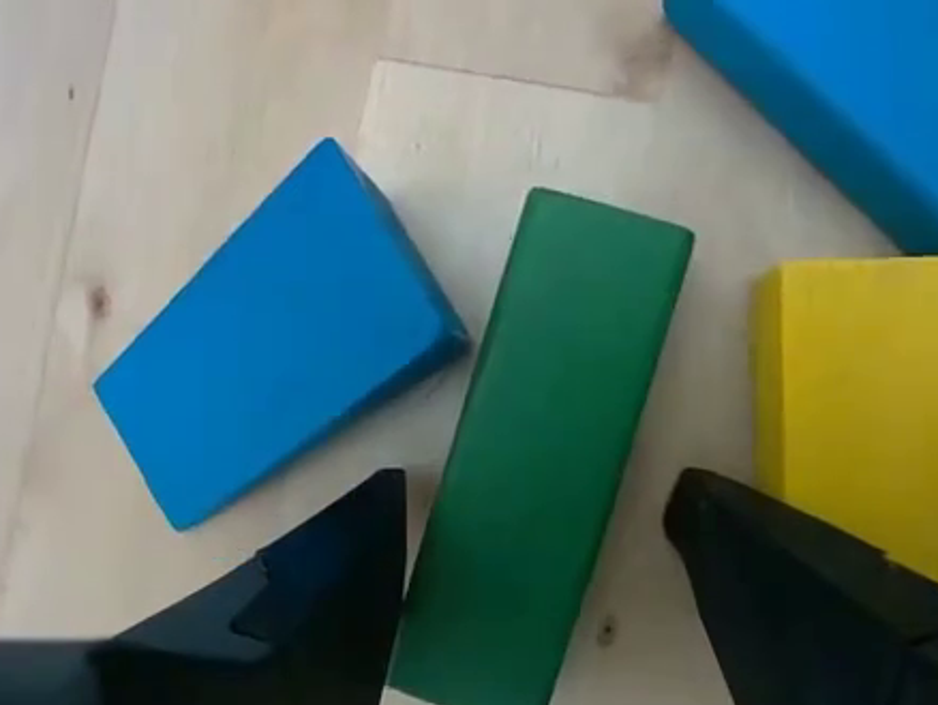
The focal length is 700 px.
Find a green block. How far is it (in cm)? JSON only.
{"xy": [598, 258], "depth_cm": 8.8}
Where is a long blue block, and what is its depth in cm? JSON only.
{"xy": [921, 103], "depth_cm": 8.5}
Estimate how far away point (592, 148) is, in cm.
10.2
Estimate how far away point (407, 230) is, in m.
0.10
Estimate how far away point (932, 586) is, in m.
0.07
